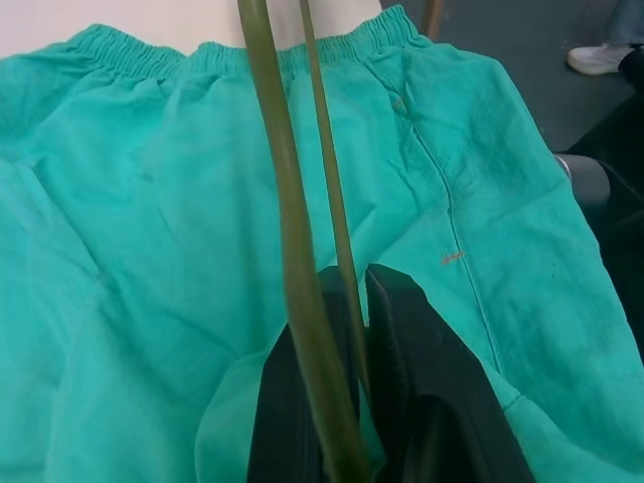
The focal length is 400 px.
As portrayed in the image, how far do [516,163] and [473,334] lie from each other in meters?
0.07

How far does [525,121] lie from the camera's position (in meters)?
0.16

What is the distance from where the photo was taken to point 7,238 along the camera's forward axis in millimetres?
171

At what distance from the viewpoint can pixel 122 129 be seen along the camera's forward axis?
0.21m

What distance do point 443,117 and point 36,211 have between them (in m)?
0.19

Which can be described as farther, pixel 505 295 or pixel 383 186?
pixel 383 186

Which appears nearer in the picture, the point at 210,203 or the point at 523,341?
the point at 523,341

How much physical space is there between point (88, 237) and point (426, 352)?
0.532 feet

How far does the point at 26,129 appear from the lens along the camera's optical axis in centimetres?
20.8

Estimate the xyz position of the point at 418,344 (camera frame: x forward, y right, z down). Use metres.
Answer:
(0.067, 0.016, 0.017)

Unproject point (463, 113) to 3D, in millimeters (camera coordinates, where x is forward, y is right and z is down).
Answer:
(180, 64, -60)

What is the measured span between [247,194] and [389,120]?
0.256ft

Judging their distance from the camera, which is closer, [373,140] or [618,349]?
[618,349]

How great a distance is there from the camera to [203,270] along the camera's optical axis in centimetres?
16.2

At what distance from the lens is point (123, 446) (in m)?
0.11

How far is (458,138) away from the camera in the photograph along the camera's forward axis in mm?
175

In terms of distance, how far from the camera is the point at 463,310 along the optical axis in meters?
0.12

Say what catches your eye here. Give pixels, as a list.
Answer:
- wire (301,301)
